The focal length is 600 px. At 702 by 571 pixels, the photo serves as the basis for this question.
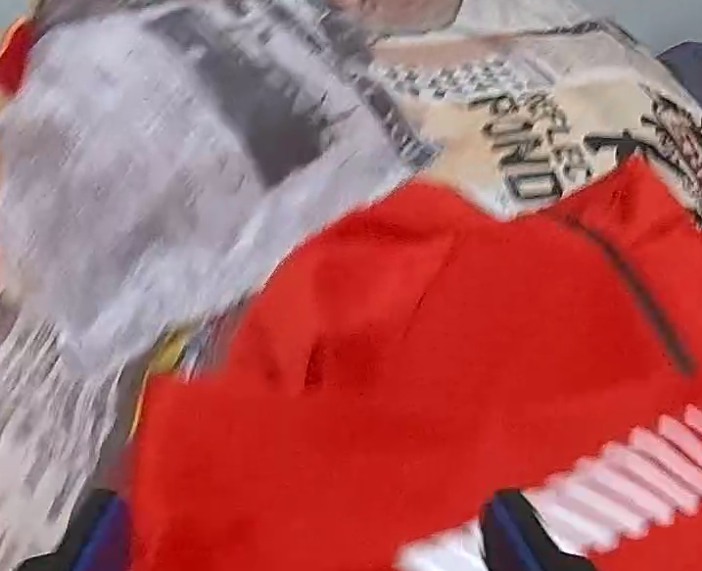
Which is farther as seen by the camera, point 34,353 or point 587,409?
point 34,353

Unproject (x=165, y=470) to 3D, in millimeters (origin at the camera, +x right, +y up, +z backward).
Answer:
(-78, -78, -238)

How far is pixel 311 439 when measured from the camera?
251 mm

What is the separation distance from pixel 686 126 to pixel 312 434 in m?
0.464

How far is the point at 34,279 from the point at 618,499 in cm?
33.8

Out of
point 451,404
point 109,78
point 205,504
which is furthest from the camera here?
point 109,78

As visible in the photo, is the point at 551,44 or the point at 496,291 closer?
the point at 496,291

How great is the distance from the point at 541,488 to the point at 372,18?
452mm

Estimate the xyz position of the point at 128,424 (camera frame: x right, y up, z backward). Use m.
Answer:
(-0.115, -0.071, -0.291)

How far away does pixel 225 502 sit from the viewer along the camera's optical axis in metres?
0.234

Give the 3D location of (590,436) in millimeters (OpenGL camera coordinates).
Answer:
(104, -62, -238)

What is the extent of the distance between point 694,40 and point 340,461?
5.549ft

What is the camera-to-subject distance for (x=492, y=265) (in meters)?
0.308

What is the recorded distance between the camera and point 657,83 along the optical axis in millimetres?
509

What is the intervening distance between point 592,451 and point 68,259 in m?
0.311

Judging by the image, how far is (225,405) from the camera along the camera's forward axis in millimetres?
255

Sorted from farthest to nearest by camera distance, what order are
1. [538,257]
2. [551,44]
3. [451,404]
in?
[551,44] → [538,257] → [451,404]

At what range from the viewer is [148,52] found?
38.8 centimetres

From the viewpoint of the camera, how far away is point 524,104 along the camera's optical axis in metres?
0.469

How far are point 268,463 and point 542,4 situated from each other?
569 mm

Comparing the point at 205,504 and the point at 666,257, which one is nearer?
the point at 205,504

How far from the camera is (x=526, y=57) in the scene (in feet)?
1.670

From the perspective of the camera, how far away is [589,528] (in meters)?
0.210
